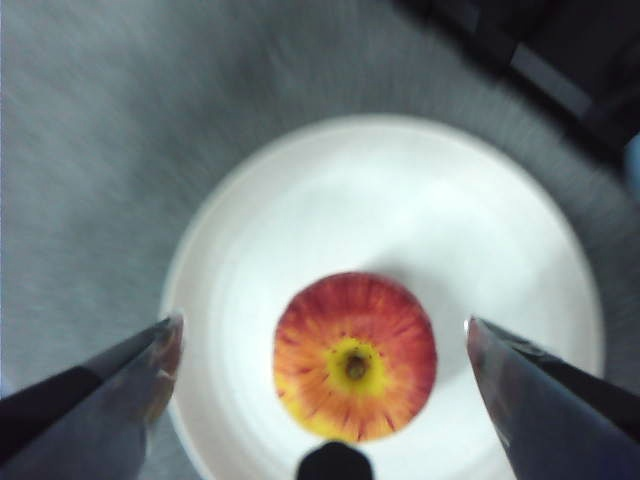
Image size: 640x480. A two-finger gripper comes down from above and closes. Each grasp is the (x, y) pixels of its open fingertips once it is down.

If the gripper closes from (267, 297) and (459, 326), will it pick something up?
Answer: Yes

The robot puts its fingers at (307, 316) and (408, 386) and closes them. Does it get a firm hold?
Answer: No

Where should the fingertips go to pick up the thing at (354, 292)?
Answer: [[271, 297], [449, 407]]

